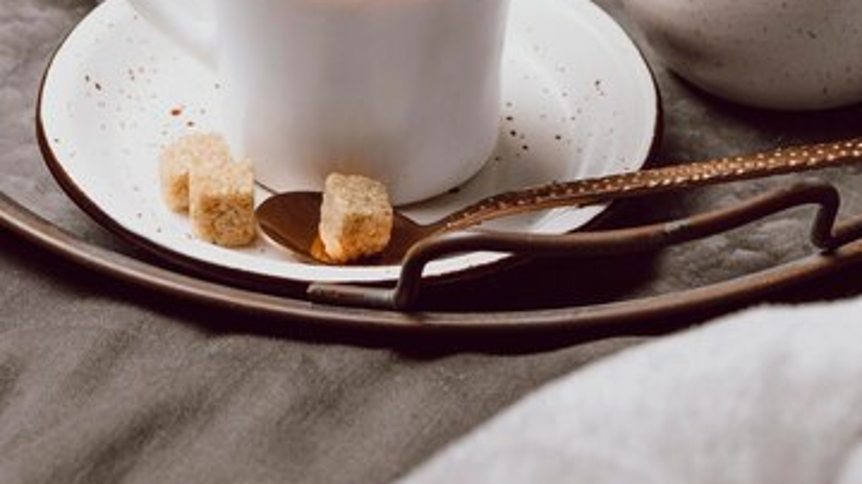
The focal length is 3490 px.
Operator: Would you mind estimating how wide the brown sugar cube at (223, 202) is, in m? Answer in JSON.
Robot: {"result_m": 0.014}
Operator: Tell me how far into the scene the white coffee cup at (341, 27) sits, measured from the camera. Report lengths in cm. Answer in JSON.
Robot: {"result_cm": 78.6}
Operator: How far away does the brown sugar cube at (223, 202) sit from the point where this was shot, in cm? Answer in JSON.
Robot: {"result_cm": 79.0}
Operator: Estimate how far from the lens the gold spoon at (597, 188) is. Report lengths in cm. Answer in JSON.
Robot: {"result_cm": 79.8}
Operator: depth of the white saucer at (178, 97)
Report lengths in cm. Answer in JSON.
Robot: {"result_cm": 85.5}
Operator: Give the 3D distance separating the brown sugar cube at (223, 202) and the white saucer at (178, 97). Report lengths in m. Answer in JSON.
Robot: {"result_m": 0.069}
